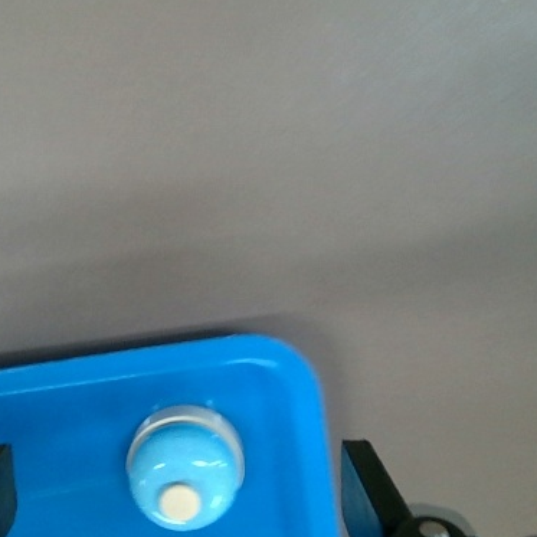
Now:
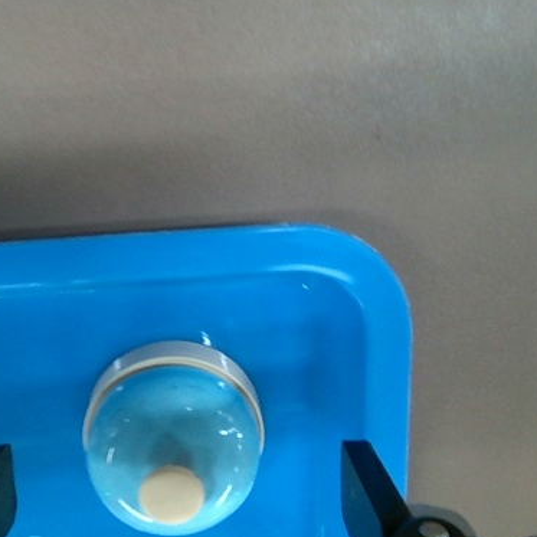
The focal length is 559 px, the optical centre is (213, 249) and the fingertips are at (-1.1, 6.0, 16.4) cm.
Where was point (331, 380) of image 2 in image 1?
[284, 427]
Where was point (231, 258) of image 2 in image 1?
[203, 357]
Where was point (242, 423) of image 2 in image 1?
[225, 457]
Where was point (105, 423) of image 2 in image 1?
[139, 460]
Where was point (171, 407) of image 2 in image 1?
[177, 448]
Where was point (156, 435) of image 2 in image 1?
[168, 466]
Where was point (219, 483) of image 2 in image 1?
[210, 494]
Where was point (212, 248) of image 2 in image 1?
[191, 352]
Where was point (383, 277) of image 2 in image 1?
[299, 364]
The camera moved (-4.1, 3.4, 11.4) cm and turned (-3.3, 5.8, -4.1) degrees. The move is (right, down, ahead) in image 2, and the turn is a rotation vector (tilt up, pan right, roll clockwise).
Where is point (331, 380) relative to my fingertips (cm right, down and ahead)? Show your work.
Match in image 1: (284, 427)
Lens distortion: small
Corrected for the turn = (284, 427) rotated by (3.3, -5.8, 4.1) degrees = (215, 394)
Disparity in x = 215 - 331 = -116 px
Pixels from centre = 215 - 213 = 2 px
Depth = (focal length * move right - pixels from centre * move ahead) / disparity = (559 * (-4.1) - 2 * 11.4) / (-116) = (-2291.9 - 22.8) / (-116) = -2314.7 / (-116) = 20.0 cm
Right of the camera = (x - centre x) * depth / focal length = (331 - 213) * 20.0 / 559 = 4.2 cm
Down from the camera = (y - centre y) * depth / focal length = (380 - 249) * 20.0 / 559 = 4.7 cm
From the fingertips = (right, down, depth) - fingertips = (4.2, 4.7, 20.0) - (-1.1, 6.0, 16.4) = (5.3, -1.3, 3.6) cm
Is that point where the fingertips would close? no
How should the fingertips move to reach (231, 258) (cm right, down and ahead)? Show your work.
Match in image 1: (203, 357)
Lens distortion: small
Corrected for the turn = (203, 357) rotated by (3.3, -5.8, 4.1) degrees = (140, 322)
Disparity in x = 140 - 231 = -91 px
Pixels from centre = 140 - 213 = -73 px
Depth = (focal length * move right - pixels from centre * move ahead) / disparity = (559 * (-4.1) - (-73) * 11.4) / (-91) = (-2291.9 - (-832.2)) / (-91) = -1459.7 / (-91) = 16.0 cm
Right of the camera = (x - centre x) * depth / focal length = (231 - 213) * 16.0 / 559 = 0.5 cm
Down from the camera = (y - centre y) * depth / focal length = (258 - 249) * 16.0 / 559 = 0.3 cm
From the fingertips = (right, down, depth) - fingertips = (0.5, 0.3, 16.0) - (-1.1, 6.0, 16.4) = (1.6, -5.7, -0.4) cm
Is that point where the fingertips would close? no
